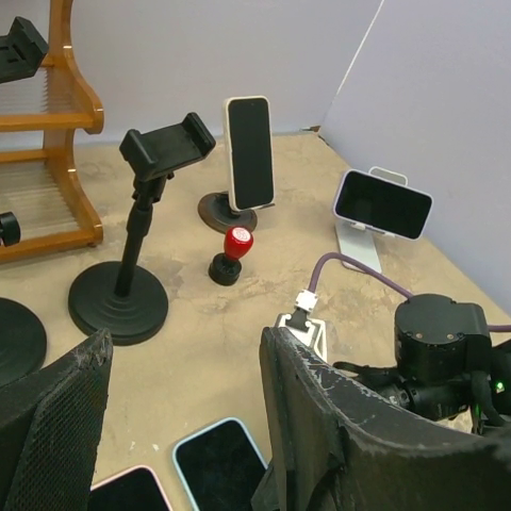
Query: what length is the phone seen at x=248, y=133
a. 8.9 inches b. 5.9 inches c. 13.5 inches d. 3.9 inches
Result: b. 5.9 inches
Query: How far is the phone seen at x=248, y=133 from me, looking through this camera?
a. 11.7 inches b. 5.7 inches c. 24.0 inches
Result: c. 24.0 inches
